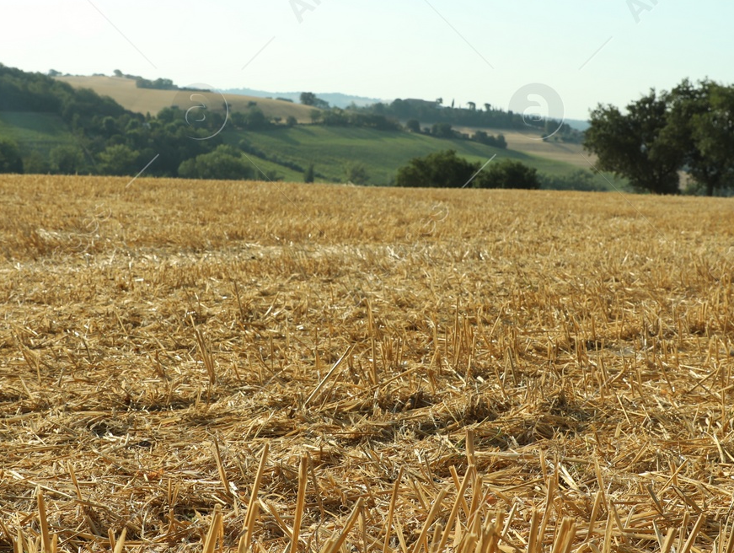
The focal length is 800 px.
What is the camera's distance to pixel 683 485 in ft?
10.4

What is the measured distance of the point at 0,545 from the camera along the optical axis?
2.70 metres

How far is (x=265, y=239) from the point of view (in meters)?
12.5

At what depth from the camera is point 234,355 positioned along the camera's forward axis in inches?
203

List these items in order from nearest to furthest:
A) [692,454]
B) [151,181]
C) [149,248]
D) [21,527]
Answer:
1. [21,527]
2. [692,454]
3. [149,248]
4. [151,181]

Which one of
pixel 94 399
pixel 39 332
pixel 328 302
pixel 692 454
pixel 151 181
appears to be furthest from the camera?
pixel 151 181

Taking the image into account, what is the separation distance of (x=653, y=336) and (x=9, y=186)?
1988 centimetres

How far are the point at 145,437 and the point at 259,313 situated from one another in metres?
2.85

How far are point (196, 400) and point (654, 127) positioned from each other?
2502 inches

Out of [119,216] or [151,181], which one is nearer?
[119,216]

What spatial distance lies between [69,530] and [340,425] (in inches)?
57.8

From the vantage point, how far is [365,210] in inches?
714

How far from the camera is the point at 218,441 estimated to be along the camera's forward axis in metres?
3.68

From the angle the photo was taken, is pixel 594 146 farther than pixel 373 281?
Yes

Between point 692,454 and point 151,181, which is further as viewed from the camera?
point 151,181

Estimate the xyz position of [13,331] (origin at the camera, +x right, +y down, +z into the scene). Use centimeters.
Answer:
(-250, 39, 562)

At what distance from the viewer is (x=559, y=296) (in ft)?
24.0

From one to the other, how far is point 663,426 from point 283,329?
2.98 metres

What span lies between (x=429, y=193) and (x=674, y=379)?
22782mm

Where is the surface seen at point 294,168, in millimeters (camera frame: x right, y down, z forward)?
(-6829, -10189, 74993)

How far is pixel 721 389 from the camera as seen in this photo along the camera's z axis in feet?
14.6

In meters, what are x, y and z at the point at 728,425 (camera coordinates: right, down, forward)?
(1.74, 0.72, 3.83)

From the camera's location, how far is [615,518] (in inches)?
109
